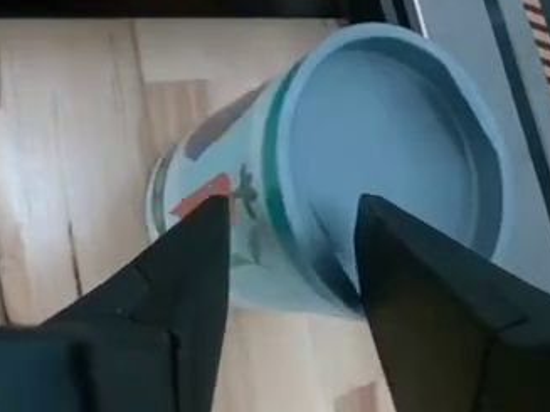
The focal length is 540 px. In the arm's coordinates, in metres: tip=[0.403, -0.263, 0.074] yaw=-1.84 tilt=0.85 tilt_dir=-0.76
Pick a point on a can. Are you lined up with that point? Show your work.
Can: at (367, 123)
Going straight down, the gripper lands at: (297, 219)
Gap right in the image ~ 0.014 m
Gap up in the image ~ 0.020 m
Image right, in the arm's axes = (cos(yaw), sin(yaw)) = (cos(-1.84), sin(-1.84)) = (-0.266, -0.964)
Image up, in the arm's axes = (-sin(yaw), cos(yaw)) = (0.964, -0.266)
Move = gap right * image right + gap up * image up = 0.014 * (-0.266, -0.964) + 0.020 * (0.964, -0.266) = (0.016, -0.019) m
Target = tip + move = (0.403, -0.263) + (0.016, -0.019) = (0.419, -0.282) m
Length of the move = sqrt(0.016**2 + (-0.019)**2) = 0.025 m
Lined up (within 0.02 m)? 0.025 >= 0.02, so no
